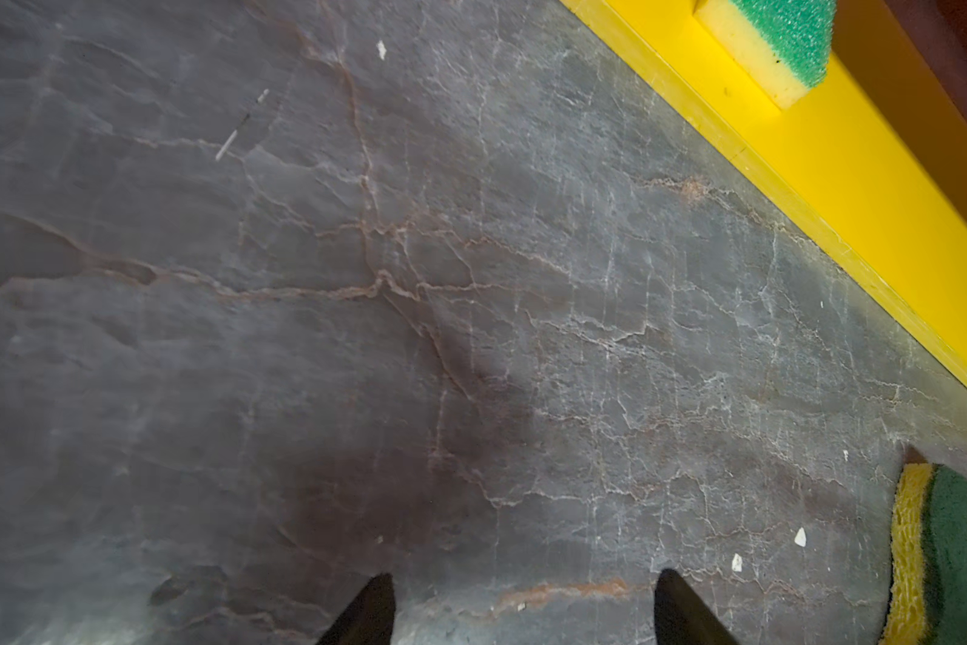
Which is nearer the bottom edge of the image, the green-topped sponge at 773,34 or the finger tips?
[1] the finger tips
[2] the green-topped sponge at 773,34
[1]
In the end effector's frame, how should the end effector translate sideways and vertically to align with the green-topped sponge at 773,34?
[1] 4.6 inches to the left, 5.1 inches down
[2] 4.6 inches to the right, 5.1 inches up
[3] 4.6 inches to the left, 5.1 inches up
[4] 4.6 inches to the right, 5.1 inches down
[2]
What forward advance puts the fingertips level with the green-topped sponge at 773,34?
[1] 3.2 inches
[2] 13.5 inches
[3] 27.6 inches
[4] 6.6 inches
[4]
